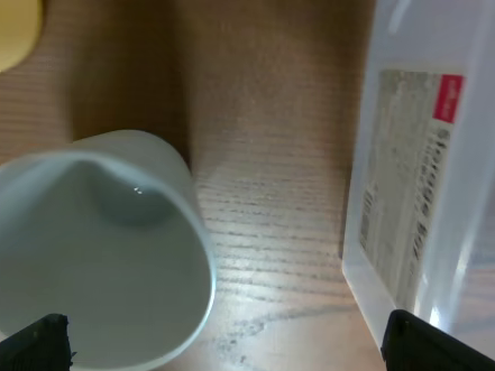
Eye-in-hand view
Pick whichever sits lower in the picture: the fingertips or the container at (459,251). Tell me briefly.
In the picture, the fingertips appear lower than the container at (459,251).

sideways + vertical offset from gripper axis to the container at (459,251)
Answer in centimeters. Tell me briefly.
It's 13.8 cm right and 4.5 cm down.

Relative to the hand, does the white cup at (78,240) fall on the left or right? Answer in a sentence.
Relative to the gripper, the white cup at (78,240) is on the left.

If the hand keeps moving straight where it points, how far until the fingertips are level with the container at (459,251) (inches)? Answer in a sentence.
In the gripper's forward direction, the gap from the tips to the container at (459,251) measures 4.1 in.

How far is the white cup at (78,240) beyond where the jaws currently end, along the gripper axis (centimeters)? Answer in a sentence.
Measured along the approach axis, the fingertips are short of the white cup at (78,240) by 6.5 cm.

